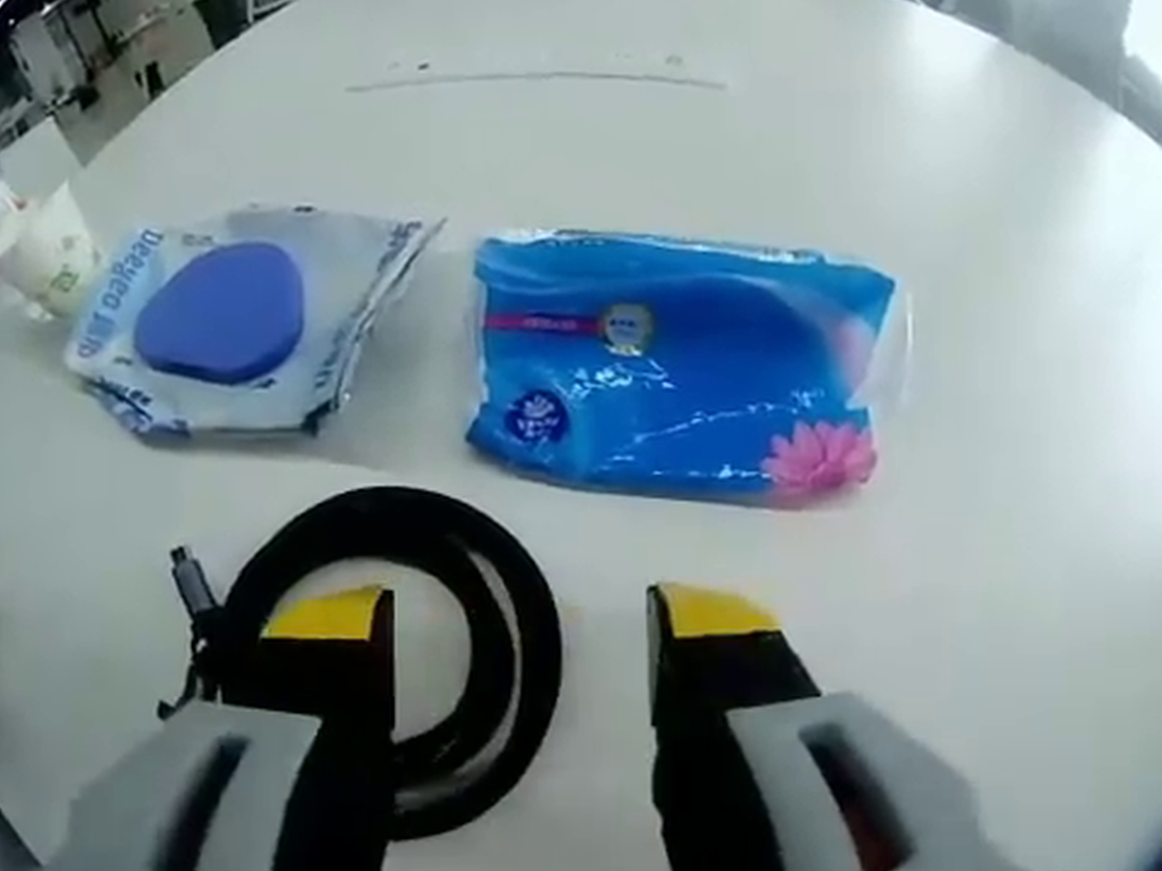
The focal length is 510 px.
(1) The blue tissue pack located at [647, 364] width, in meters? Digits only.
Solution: 0.077
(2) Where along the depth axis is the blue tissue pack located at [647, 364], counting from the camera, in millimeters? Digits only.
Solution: 155
